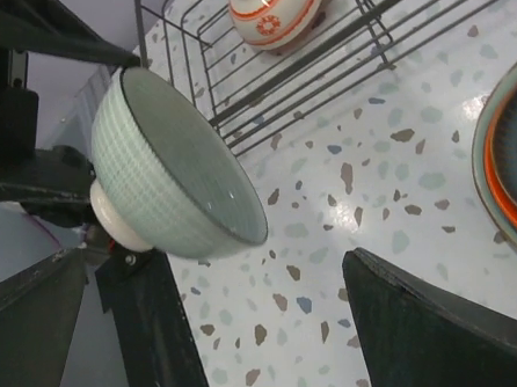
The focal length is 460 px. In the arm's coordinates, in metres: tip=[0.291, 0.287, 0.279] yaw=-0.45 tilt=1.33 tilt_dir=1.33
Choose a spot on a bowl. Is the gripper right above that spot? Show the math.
Bowl: pixel (173, 192)
Going straight down, the gripper lands at: (449, 324)
Offset right in the image ≈ -0.030 m
Offset up in the image ≈ 0.033 m
Image right, in the arm's axes = (cos(yaw), sin(yaw)) = (cos(-0.45), sin(-0.45)) = (0.900, -0.435)
Image up, in the arm's axes = (-sin(yaw), cos(yaw)) = (0.435, 0.900)
Move = offset right × image right + offset up × image up = -0.030 × (0.900, -0.435) + 0.033 × (0.435, 0.900) = (-0.013, 0.043) m
New position = tip + move = (0.291, 0.287) + (-0.013, 0.043) = (0.278, 0.330) m
Distance to move = √((-0.013)² + 0.043²) = 0.045 m
Lined up (within 0.02 m)? 0.045 ≥ 0.02, so no
